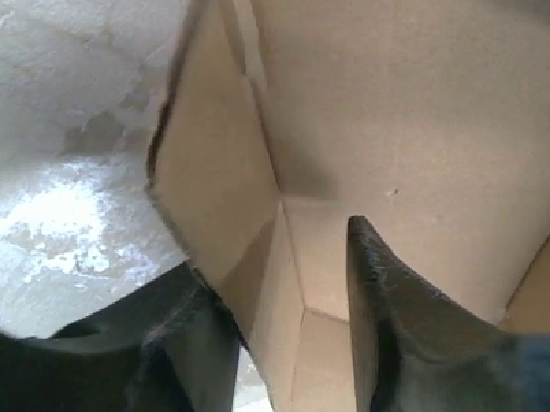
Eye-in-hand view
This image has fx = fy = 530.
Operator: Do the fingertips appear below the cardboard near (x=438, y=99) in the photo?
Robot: Yes.
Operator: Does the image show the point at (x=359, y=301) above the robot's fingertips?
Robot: No.
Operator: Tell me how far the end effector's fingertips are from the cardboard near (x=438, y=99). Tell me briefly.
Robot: 52 millimeters.
